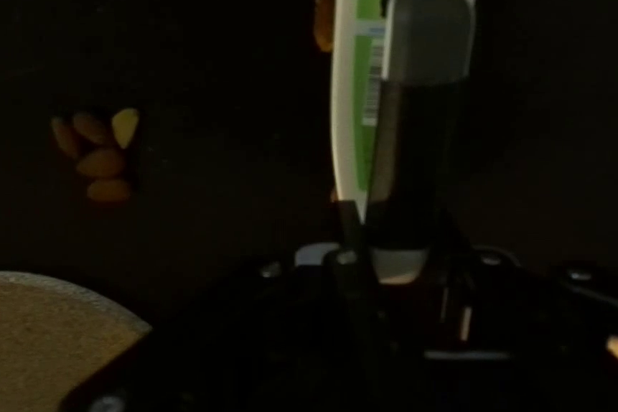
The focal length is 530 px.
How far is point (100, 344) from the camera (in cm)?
23.3
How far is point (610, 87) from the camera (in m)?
0.181
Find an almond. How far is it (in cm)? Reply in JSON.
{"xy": [103, 162], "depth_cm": 20.8}
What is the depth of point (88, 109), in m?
0.203
